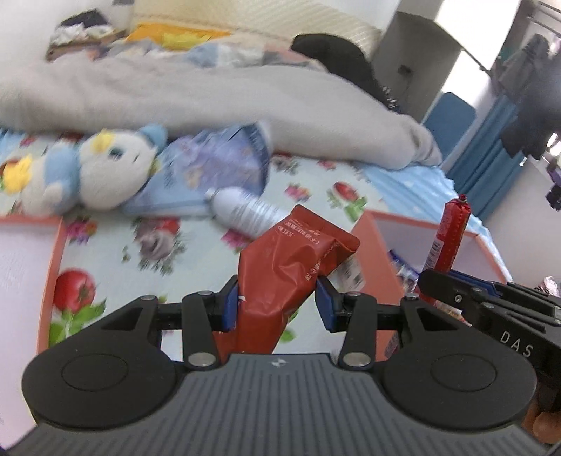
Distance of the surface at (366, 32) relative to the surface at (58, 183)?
About 209.8 cm

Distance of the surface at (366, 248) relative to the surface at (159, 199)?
About 30.8 cm

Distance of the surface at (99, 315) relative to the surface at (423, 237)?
About 52.1 cm

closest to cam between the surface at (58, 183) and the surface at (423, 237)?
The surface at (58, 183)

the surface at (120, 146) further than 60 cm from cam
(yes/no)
No

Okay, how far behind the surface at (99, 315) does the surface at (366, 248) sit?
About 10.9 cm

